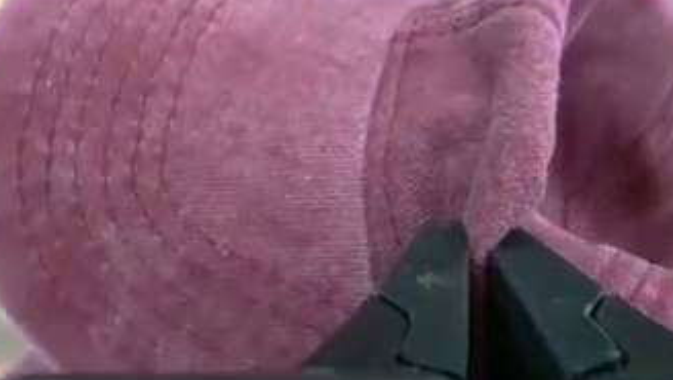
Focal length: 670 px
From the viewpoint of this photo, the hat seen at (218, 120) is 0.12 m away.
Judging by eye, the point at (501, 214) is 0.10 m from the camera.
The straight-line distance between the hat seen at (218, 120) and the point at (109, 356) is 0.04 m.
The distance separating the point at (126, 294) and the point at (501, 214) is roughly 0.06 m.
Weighing the point at (126, 294) against the point at (587, 136) for camera distance, the nearer is the point at (126, 294).
From the lens, the point at (438, 329) is about 0.07 m away.
Measured from the camera, the point at (109, 356) is 0.12 m away.
